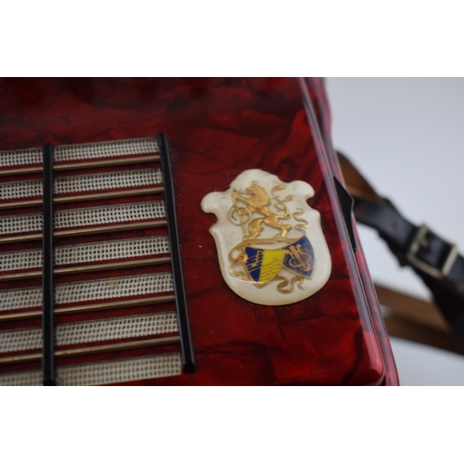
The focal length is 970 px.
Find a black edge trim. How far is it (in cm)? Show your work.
Location: (47, 272)
Edge pixels: (47, 144), (47, 383)
Span in the image = 383 - 144 = 239 px
Physical span ≈ 7.7 cm
Distance = focal length * physical span / span in the image = 970 * 7.7 / 239 = 31.3 cm
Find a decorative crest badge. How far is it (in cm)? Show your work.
Location: (269, 238)
Edge pixels: (237, 177), (301, 300)
Span in the image = sqrt((301 - 237)^2 + (300 - 177)^2) = 139 px
Physical span ≈ 4.7 cm
Distance = focal length * physical span / span in the image = 970 * 4.7 / 139 = 32.8 cm
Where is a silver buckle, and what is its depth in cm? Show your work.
Location: (425, 265)
Edge pixels: (412, 240), (449, 270)
Span in the image = sqrt((449 - 412)^2 + (270 - 240)^2) = 48 px
Physical span ≈ 2.2 cm
Distance = focal length * physical span / span in the image = 970 * 2.2 / 48 = 44.5 cm
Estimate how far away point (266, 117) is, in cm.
36.3
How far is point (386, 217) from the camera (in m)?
0.439
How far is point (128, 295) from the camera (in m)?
0.317
